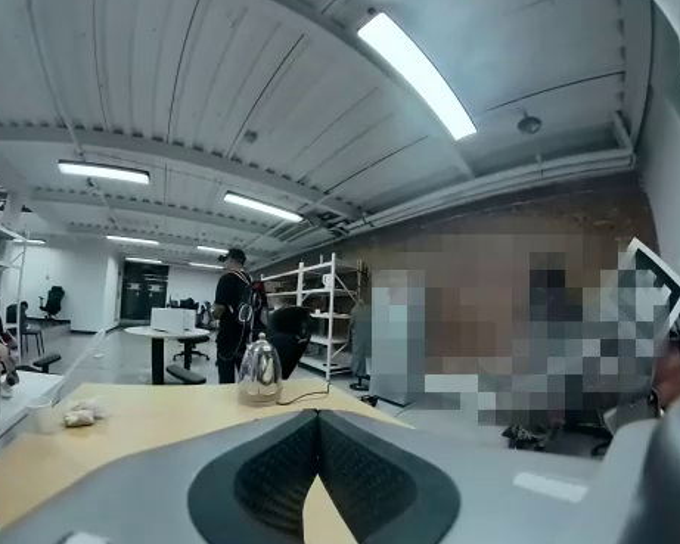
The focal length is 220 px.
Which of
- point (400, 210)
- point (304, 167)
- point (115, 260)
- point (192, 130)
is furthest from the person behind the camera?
point (115, 260)

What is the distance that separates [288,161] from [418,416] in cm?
333.3

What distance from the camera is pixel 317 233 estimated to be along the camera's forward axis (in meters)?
4.33

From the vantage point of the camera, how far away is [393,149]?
7.949 ft

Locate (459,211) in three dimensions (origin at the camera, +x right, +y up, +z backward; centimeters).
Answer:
(158.1, 82.4, -282.5)

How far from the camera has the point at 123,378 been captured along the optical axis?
6.216ft

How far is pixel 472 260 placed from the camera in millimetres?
2611

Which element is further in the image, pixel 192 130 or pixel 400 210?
pixel 400 210

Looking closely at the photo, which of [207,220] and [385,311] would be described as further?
[207,220]

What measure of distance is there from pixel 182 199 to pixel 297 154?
2.34 m

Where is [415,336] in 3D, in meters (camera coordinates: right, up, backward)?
(0.906, -0.751, -2.528)

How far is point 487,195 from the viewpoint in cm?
243.9

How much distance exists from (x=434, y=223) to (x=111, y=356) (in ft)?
18.57

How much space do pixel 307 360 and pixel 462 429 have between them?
2669mm

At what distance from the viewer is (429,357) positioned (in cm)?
272.3

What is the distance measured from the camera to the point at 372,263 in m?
3.72

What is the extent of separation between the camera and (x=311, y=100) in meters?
1.79

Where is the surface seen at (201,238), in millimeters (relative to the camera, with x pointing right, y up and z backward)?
(-3223, 884, -4670)

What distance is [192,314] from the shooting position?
7.396ft

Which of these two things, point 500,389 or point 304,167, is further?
point 304,167

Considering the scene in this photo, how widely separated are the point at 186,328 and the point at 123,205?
290.1cm

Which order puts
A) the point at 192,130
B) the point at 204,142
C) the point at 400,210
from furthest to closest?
the point at 400,210
the point at 204,142
the point at 192,130

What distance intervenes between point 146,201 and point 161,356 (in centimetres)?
299.2
